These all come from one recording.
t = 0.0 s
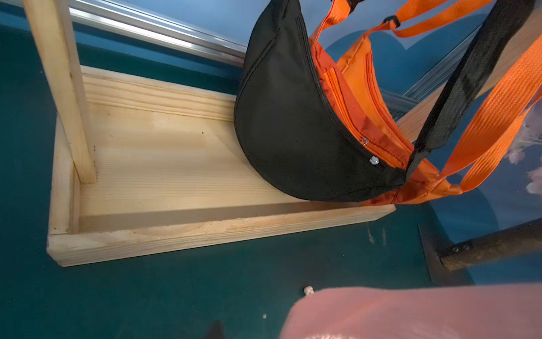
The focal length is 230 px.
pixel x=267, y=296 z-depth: 30.5 centimetres
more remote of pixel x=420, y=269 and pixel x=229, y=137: pixel x=420, y=269
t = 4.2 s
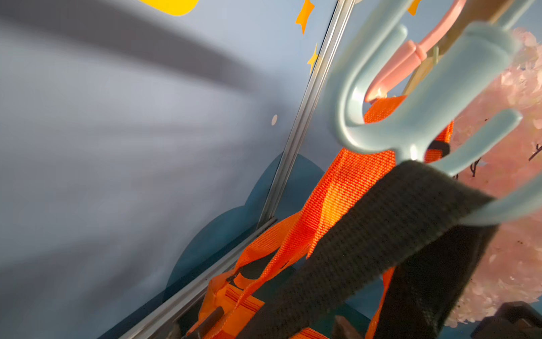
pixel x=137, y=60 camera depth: 20.4 centimetres
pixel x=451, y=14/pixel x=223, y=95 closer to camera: pixel x=451, y=14
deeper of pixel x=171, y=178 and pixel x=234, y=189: pixel x=234, y=189
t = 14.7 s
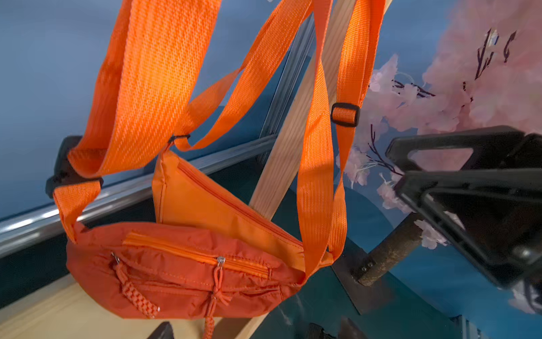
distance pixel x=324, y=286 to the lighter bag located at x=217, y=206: 30.4 centimetres
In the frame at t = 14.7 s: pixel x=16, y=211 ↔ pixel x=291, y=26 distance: 42.7 centimetres
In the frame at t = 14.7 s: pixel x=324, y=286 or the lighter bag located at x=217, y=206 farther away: pixel x=324, y=286
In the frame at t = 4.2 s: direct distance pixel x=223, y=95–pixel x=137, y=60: 14.0 centimetres
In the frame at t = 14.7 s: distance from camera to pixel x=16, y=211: 29.5 centimetres
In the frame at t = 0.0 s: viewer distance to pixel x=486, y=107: 29.8 centimetres
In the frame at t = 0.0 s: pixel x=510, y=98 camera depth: 28.5 centimetres
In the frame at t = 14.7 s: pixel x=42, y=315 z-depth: 25.5 centimetres
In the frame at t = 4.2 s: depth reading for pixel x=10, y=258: 16.5 centimetres
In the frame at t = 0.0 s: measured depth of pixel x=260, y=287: 30.5 centimetres
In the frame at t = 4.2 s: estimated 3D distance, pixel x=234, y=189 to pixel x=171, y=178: 20.3 centimetres
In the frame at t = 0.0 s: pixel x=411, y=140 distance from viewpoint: 45.2 centimetres
